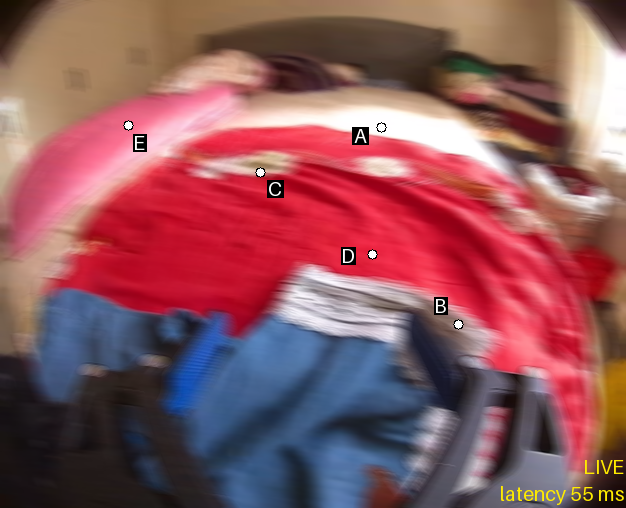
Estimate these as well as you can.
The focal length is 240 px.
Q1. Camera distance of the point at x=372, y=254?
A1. 27.1cm from the camera.

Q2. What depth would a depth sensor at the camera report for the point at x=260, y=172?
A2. Looks like 40.8cm.

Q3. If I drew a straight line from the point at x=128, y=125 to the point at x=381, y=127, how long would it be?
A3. They're about 80.5cm apart.

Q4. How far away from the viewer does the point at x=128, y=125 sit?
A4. 52.9cm or so.

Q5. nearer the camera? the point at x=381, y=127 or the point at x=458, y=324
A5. the point at x=458, y=324

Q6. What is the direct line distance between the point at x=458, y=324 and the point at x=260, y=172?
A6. About 37.9cm, straight-line.

